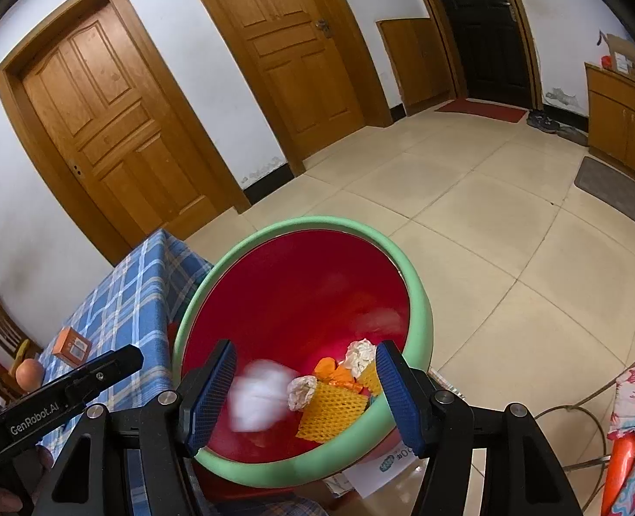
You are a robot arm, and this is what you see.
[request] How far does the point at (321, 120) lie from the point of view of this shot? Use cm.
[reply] About 189.4 cm.
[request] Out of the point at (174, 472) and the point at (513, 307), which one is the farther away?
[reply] The point at (513, 307).
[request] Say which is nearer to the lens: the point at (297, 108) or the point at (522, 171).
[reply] The point at (522, 171).
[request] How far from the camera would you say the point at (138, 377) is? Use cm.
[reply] About 18.5 cm.
